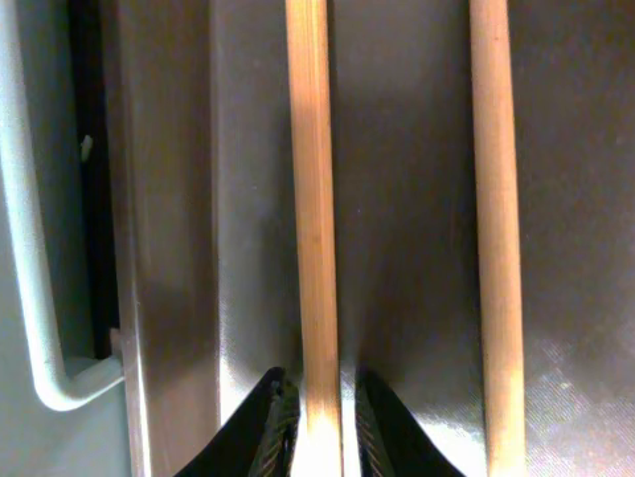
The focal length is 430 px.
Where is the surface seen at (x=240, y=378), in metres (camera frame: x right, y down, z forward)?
(-0.018, 0.032, 0.099)

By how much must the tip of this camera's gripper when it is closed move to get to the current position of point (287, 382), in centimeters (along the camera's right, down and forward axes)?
(-0.7, -0.2, 0.1)

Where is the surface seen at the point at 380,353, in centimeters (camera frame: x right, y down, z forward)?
(1.4, 2.5, 9.4)

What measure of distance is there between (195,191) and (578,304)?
0.08m

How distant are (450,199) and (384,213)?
0.52 inches

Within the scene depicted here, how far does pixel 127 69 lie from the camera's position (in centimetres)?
7.3

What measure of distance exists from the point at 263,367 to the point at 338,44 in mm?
70

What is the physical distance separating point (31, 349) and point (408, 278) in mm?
68

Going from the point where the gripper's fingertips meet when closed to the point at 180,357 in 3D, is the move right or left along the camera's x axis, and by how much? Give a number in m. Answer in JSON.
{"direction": "left", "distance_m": 0.029}

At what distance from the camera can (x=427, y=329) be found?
91 mm

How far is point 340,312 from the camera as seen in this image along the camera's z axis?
9.3 cm

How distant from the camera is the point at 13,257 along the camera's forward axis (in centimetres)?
6.4

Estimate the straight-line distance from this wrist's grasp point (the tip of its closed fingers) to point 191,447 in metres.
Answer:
0.03

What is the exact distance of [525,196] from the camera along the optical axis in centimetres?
8.1

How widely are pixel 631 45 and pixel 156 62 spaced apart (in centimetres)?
8.3

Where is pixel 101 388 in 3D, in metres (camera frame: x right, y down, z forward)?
(-0.041, 0.028, 0.081)

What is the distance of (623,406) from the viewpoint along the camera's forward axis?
0.09 m

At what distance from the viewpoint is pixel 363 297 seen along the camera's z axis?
9.2cm

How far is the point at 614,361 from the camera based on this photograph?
0.09 m

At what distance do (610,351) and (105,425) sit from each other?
0.10 meters

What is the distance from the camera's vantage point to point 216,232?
0.09 m
